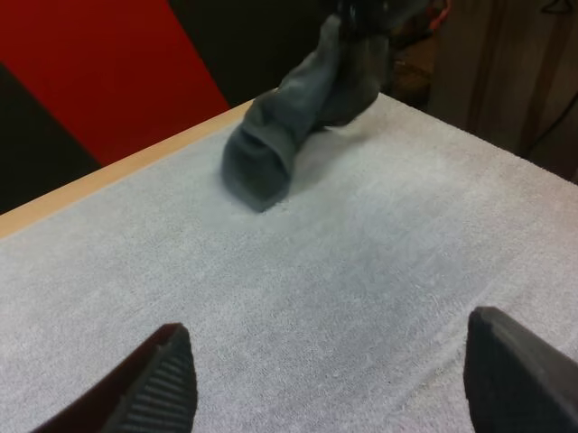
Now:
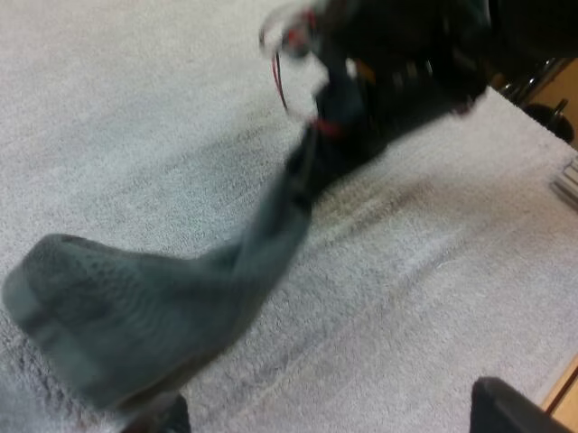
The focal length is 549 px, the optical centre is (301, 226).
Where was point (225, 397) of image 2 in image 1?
out of view
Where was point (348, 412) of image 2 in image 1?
out of view
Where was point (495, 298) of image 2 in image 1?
out of view
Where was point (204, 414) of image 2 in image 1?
out of view
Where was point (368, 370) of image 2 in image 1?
out of view
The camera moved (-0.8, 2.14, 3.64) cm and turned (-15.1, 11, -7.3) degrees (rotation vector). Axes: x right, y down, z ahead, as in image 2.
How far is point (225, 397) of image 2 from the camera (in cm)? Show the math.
Match in image 1: out of view, so can't triangulate
Depth ≈ 36.5 cm
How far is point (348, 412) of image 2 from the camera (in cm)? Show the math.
Match in image 1: out of view, so can't triangulate
Depth ≈ 37.9 cm
